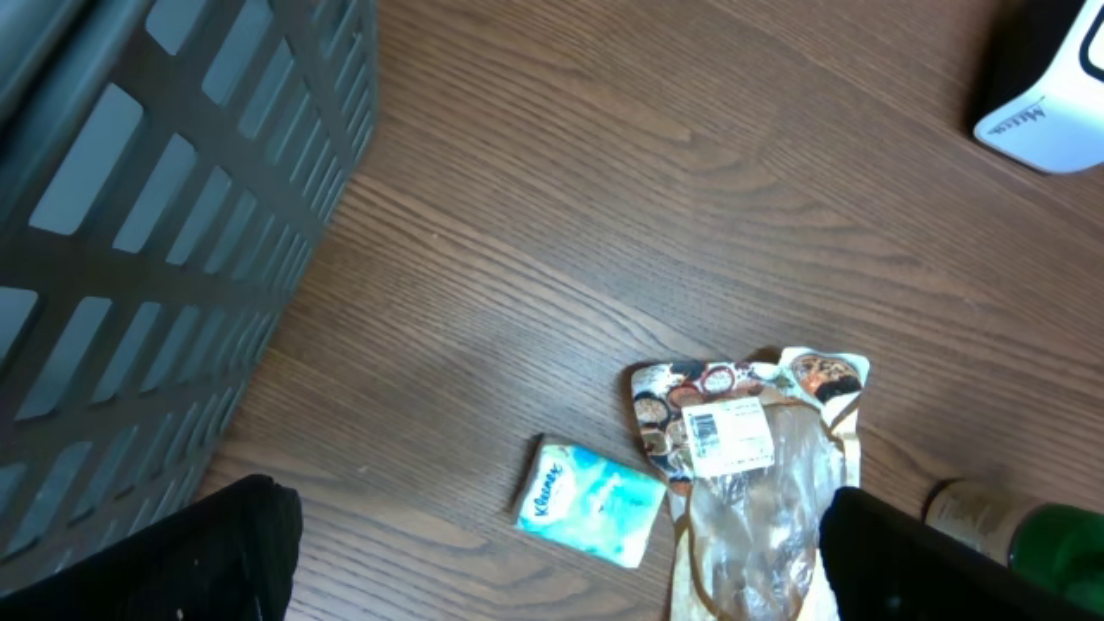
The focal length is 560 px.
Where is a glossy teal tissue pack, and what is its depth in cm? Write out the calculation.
Pixel: (589, 501)
Endpoints: (528, 479), (651, 524)
Apparent size = √((651 - 528)² + (524 - 479)²) = 131 px
Actual size ≈ 7.5 cm
Depth = focal length × actual size / apparent size = 560 × 7.5 / 131 = 32.1 cm
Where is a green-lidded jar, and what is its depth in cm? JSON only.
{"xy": [1037, 535], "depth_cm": 30.7}
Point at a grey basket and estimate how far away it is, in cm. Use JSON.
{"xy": [190, 104], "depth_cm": 12.5}
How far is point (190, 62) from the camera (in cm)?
11.8
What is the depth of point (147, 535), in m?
0.070
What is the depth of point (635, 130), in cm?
35.9
